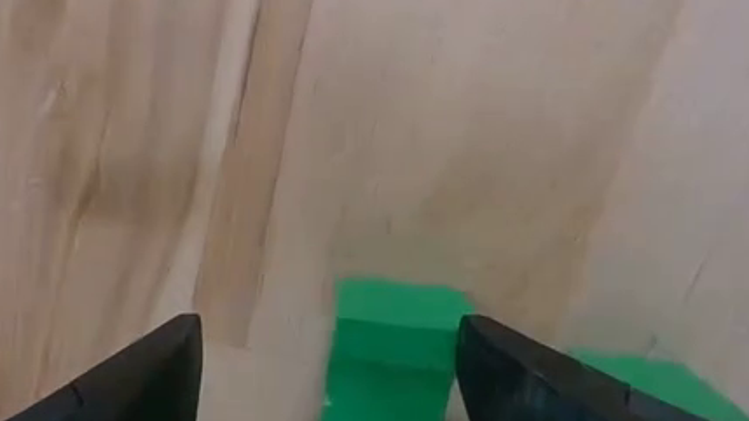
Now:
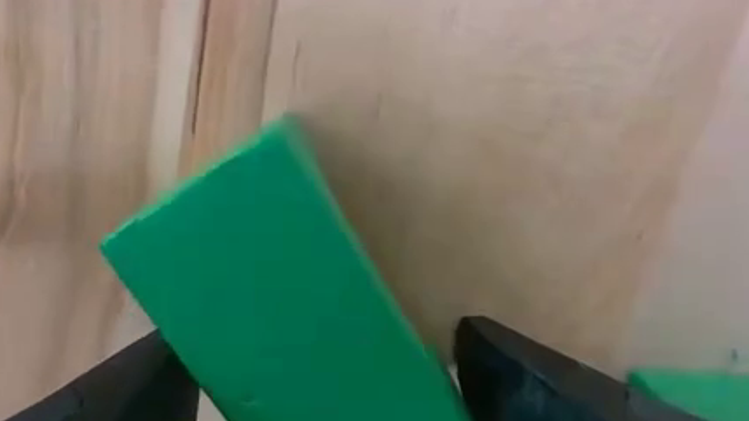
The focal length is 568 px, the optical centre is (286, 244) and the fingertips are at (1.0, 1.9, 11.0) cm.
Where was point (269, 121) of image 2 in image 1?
[291, 137]
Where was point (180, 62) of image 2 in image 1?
[229, 85]
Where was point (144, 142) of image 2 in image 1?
[198, 143]
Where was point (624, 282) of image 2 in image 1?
[563, 275]
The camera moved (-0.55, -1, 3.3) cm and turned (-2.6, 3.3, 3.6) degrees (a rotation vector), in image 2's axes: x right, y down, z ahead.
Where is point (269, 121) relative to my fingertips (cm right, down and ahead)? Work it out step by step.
In image 1: (291, 137)
Lens distortion: small
With the camera's turn undone = (291, 137) rotated by (2.6, -3.3, -3.6) degrees = (251, 111)
Shift in x = 251 - 269 = -18 px
Pixels from centre = 251 - 286 = -35 px
Depth = (focal length × move right - pixels from centre × move ahead) / shift = (568 × (-0.55) - (-35) × 3.3) / (-18) = (-312.4 - (-115.5)) / (-18) = -196.9 / (-18) = 10.9 cm
Right of the camera = (x - centre x) × depth / focal length = (269 - 286) × 10.9 / 568 = -0.3 cm
Down from the camera = (y - centre y) × depth / focal length = (121 - 244) × 10.9 / 568 = -2.4 cm
From the fingertips = (right, down, depth) - fingertips = (-0.3, -2.4, 10.9) - (1.0, 1.9, 11.0) = (-1.3, -4.3, -0.1) cm
Between the fingers? no
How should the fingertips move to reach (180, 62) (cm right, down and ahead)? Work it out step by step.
In image 1: (229, 85)
Lens distortion: small
With the camera's turn undone = (229, 85) rotated by (2.6, -3.3, -3.6) degrees = (184, 60)
Shift in x = 184 - 180 = 4 px, too small to triangulate
Depth ≈ 9.9 cm
Right of the camera = (x - centre x) × depth / focal length = (180 - 286) × 9.9 / 568 = -1.8 cm
Down from the camera = (y - centre y) × depth / focal length = (62 - 244) × 9.9 / 568 = -3.2 cm
From the fingertips = (right, down, depth) - fingertips = (-1.8, -3.2, 9.9) - (1.0, 1.9, 11.0) = (-2.8, -5.1, -1.1) cm
Between the fingers? no
